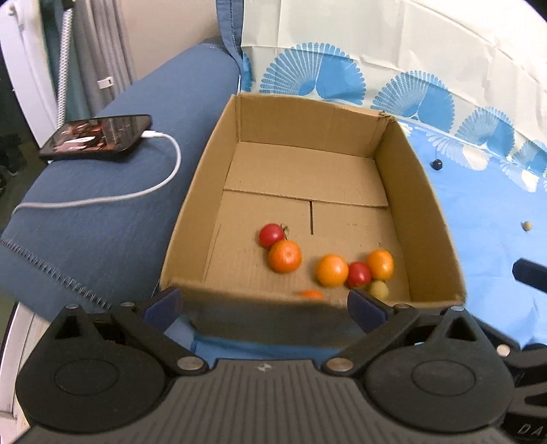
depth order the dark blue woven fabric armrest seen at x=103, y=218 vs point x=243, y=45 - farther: point x=243, y=45
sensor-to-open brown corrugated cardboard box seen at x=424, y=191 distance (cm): 28.1
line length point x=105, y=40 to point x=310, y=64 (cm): 66.7
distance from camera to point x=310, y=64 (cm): 52.8
